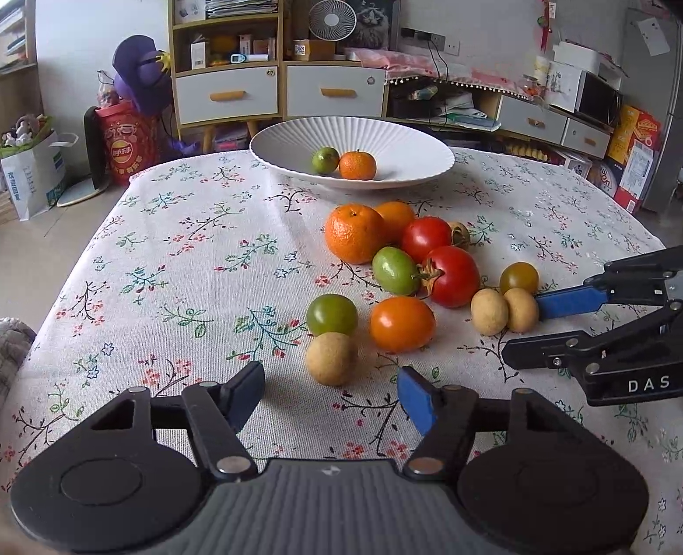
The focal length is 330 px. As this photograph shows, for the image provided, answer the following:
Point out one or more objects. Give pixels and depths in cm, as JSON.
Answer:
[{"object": "large orange mandarin", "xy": [355, 232], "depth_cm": 20.8}, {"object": "small mandarin", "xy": [358, 166], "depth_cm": 29.5}, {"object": "floral-clothed counter", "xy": [166, 276], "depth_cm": 20.7}, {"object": "white ribbed bowl", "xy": [292, 140], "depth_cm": 34.7}, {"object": "green tomato", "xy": [332, 314], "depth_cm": 16.5}, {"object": "small green fruit", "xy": [325, 160], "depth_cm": 30.4}]

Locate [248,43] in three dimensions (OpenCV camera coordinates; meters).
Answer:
(-0.333, -0.880, 0.949)

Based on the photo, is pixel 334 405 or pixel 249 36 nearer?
pixel 334 405

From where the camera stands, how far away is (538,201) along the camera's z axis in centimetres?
36.0

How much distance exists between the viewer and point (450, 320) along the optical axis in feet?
0.63

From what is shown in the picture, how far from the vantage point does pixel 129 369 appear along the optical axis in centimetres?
14.9

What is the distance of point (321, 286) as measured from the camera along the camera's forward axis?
20.8cm

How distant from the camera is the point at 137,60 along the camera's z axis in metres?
0.80

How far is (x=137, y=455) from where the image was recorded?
0.05 m

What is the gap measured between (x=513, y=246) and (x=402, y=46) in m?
1.36

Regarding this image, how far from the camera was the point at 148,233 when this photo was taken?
0.25m

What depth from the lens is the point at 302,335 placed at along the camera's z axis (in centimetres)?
17.8

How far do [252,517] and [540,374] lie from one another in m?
0.18

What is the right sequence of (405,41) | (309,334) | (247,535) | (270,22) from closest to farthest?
(247,535) < (309,334) < (270,22) < (405,41)

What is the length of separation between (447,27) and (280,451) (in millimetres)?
1681

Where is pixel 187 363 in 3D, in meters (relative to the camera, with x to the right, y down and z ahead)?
(-0.083, 0.045, 0.157)

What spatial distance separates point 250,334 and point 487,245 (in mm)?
201

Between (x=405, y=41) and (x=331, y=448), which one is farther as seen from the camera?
(x=405, y=41)
